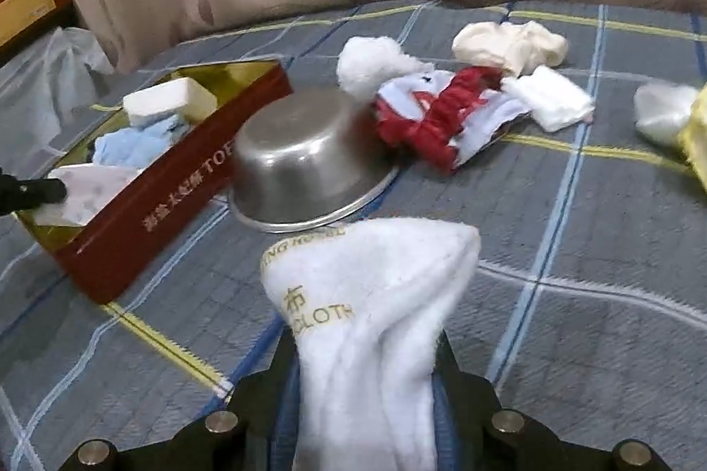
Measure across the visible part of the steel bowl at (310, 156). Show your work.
Actual size ≈ 10.1 cm
Opposite edges: (231, 193), (374, 130)
Size in pixels = √((374 - 231)² + (193 - 130)²) = 156 px
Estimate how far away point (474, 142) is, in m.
0.245
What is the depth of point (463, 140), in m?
0.245
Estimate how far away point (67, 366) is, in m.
0.209
